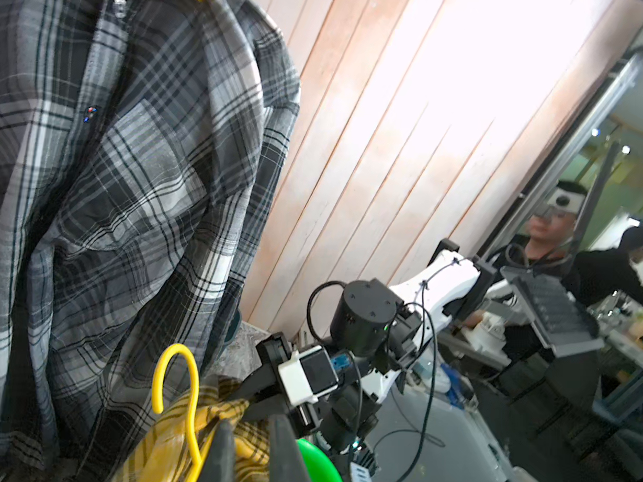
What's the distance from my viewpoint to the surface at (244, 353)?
About 30.5 inches from the camera.
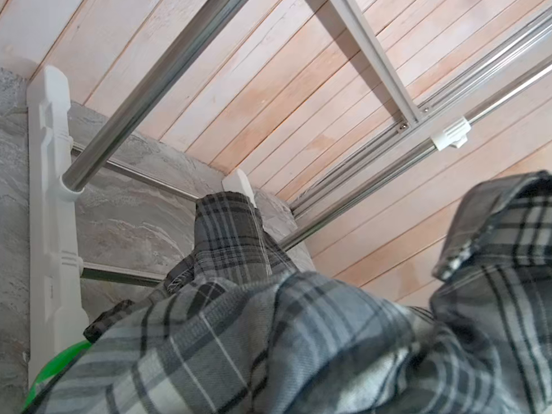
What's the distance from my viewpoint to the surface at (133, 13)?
About 19.8 inches from the camera.
